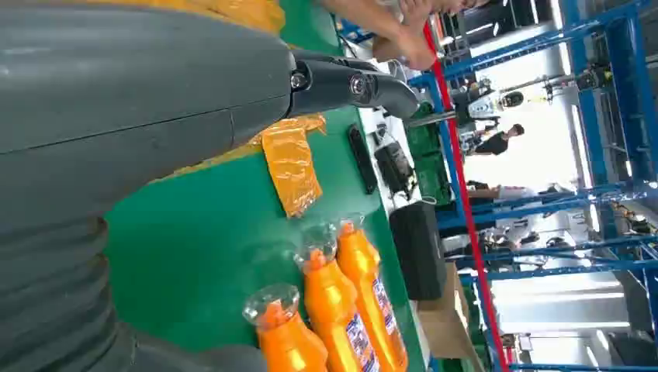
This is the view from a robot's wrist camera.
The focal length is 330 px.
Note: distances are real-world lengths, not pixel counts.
The Euclidean distance from the spot at pixel (261, 287) to the spot at pixel (246, 321) measures 47 millimetres.
Along the camera's viewing axis, the spot at pixel (255, 335) is 379 millimetres out.
The scene depth at the spot at pixel (261, 287) is 408 millimetres.
Along the camera's viewing axis, the spot at pixel (246, 321) is 371 millimetres out.
